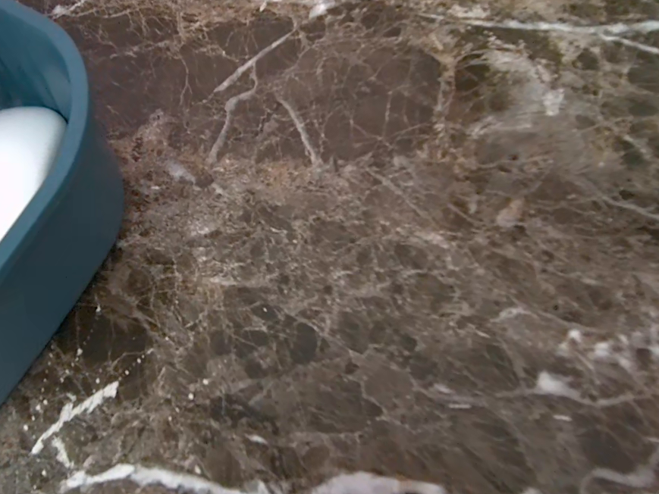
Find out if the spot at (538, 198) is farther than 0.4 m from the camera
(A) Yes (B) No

B

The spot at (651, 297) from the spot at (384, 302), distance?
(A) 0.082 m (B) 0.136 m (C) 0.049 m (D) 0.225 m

A

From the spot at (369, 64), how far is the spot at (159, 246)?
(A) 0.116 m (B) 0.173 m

A

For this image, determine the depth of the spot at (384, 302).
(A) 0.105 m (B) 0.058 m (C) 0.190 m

C

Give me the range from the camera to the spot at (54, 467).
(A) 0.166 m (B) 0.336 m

A

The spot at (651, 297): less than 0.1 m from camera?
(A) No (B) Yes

A

